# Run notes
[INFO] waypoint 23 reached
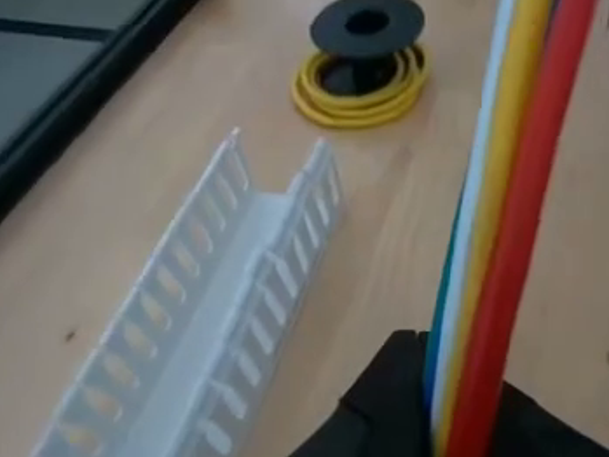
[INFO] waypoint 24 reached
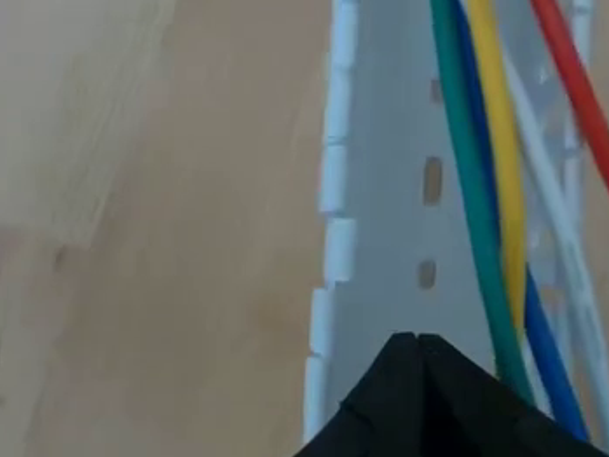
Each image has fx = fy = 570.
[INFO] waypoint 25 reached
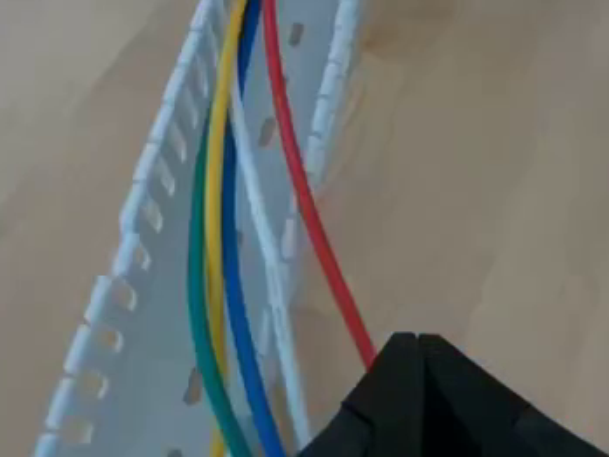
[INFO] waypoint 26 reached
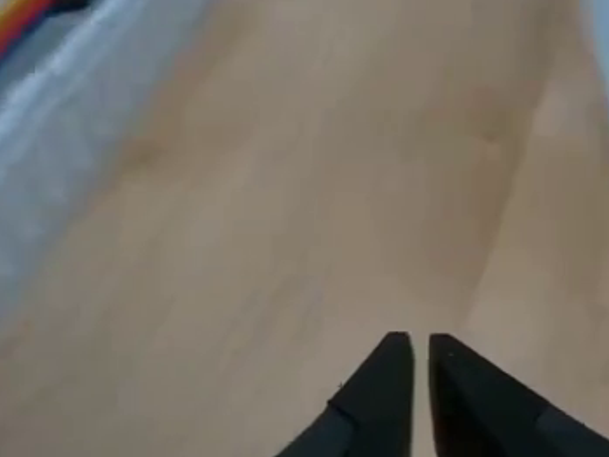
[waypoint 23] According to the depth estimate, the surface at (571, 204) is 0.239 m from the camera.
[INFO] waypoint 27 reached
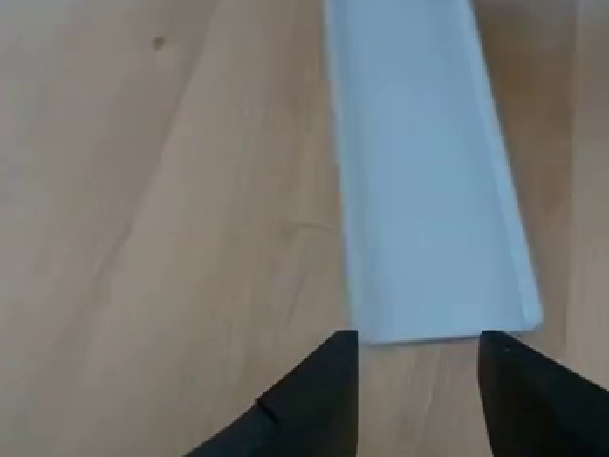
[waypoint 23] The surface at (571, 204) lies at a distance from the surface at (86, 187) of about 0.243 m.
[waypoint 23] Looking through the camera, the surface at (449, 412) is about 0.064 m away.
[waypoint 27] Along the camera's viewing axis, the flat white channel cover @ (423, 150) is 0.182 m out.
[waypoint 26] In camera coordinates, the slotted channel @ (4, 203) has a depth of 0.186 m.
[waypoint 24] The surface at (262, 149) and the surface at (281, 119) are 0.010 m apart.
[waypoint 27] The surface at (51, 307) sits 0.166 m from the camera.
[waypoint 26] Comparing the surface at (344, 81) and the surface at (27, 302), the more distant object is the surface at (344, 81).
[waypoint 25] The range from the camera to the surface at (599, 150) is 0.233 m.
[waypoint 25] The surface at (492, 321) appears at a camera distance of 0.206 m.
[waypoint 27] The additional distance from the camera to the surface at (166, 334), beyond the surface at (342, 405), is 0.081 m.
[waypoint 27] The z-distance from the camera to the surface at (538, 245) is 0.165 m.
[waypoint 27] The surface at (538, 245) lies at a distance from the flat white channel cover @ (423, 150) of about 0.047 m.
